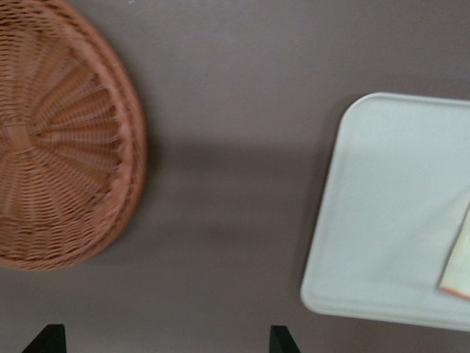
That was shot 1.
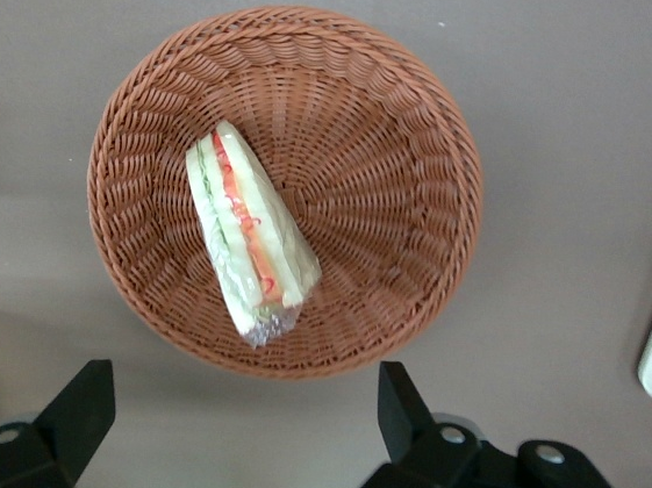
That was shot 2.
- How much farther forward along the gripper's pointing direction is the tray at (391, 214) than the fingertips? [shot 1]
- 23.6 centimetres.
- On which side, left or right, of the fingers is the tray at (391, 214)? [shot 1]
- Right.
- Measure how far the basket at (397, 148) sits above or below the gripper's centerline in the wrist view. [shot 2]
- Up: 7.8 centimetres.
